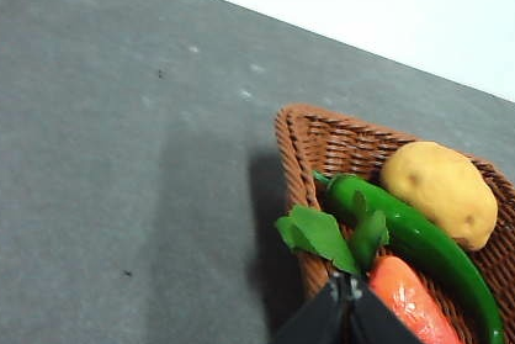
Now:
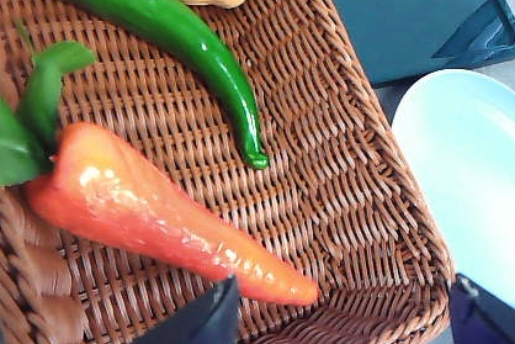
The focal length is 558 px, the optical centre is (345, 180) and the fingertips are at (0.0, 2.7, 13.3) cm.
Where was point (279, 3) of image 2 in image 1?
[513, 250]
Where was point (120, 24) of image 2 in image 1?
[392, 244]
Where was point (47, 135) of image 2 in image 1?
[366, 260]
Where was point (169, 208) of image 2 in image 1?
[447, 340]
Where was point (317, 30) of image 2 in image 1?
out of view
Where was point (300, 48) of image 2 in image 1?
out of view
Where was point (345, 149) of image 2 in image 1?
out of view
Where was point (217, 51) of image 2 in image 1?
[468, 266]
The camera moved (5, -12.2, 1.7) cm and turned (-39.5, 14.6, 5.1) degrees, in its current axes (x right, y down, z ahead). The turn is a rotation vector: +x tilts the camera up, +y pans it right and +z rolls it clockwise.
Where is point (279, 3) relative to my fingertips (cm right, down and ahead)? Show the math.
In image 1: (513, 250)
Lens distortion: small
Corrected for the turn = (513, 250) rotated by (39.5, -14.6, -5.1) degrees = (363, -180)
Shift in y = -180 - 3 = -183 px
Pixels from centre = -180 - 180 = -360 px
Depth = (focal length * move down - pixels from centre * move ahead) / shift = (558 * (-12.2) - (-360) * 1.7) / (-183) = (-6807.6 - (-612)) / (-183) = -6195.6 / (-183) = 33.9 cm
Right of the camera = (x - centre x) * depth / focal length = (279 - 345) * 33.9 / 558 = -4.0 cm
Down from the camera = (y - centre y) * depth / focal length = (3 - 180) * 33.9 / 558 = -10.8 cm
Offset = (right, down, depth) - fingertips = (-4.0, -10.8, 33.9) - (0.0, 2.7, 13.3) = (-4.0, -13.5, 20.6) cm
Would closing now pinch that exact spot? no
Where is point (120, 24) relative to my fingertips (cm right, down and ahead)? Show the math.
In image 1: (392, 244)
Lens distortion: small
Corrected for the turn = (392, 244) rotated by (39.5, -14.6, -5.1) degrees = (224, -184)
Shift in y = -184 - 24 = -208 px
Pixels from centre = -184 - 180 = -364 px
Depth = (focal length * move down - pixels from centre * move ahead) / shift = (558 * (-12.2) - (-364) * 1.7) / (-208) = (-6807.6 - (-618.8)) / (-208) = -6188.8 / (-208) = 29.8 cm
Right of the camera = (x - centre x) * depth / focal length = (120 - 345) * 29.8 / 558 = -12.0 cm
Down from the camera = (y - centre y) * depth / focal length = (24 - 180) * 29.8 / 558 = -8.3 cm
Offset = (right, down, depth) - fingertips = (-12.0, -8.3, 29.8) - (0.0, 2.7, 13.3) = (-12.0, -11.0, 16.5) cm
Would closing now pinch that exact spot? no
